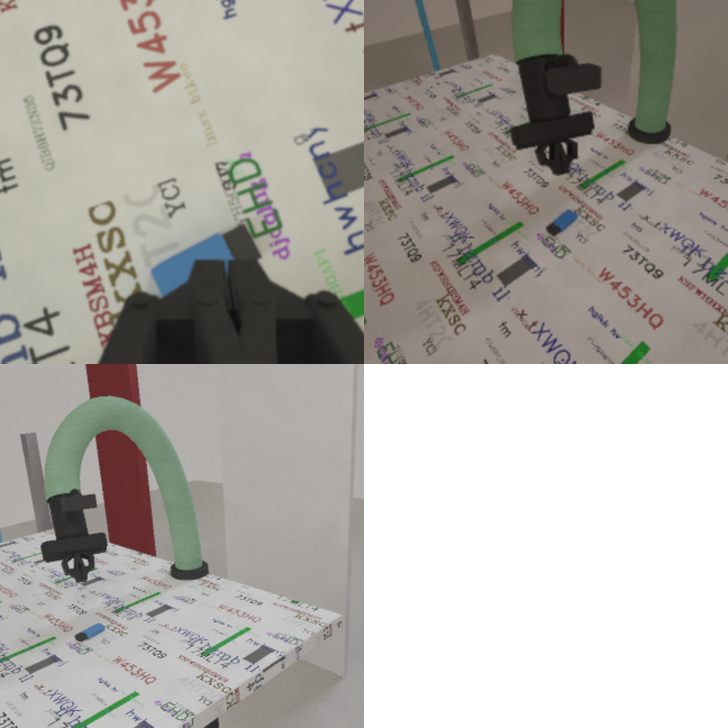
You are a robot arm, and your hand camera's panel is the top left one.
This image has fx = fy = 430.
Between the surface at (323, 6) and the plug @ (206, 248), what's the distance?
roughly 0.162 metres

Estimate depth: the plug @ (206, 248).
roughly 0.216 metres

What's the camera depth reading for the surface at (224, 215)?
roughly 0.232 metres

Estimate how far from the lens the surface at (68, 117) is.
roughly 0.239 metres

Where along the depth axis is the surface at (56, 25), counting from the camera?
roughly 0.246 metres

